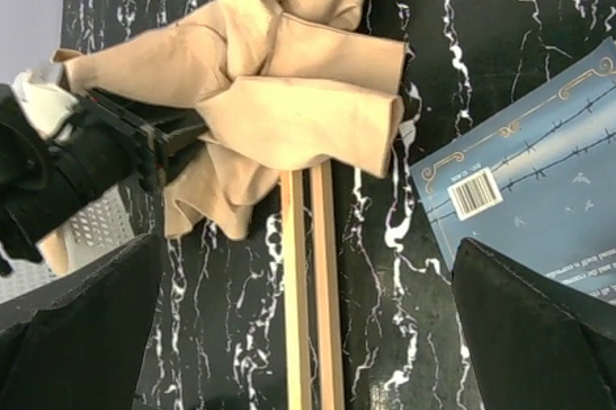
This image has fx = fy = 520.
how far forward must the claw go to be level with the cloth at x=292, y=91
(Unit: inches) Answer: 8.1 in or so.
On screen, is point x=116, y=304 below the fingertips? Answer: Yes.
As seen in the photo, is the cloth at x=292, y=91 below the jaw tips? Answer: No.
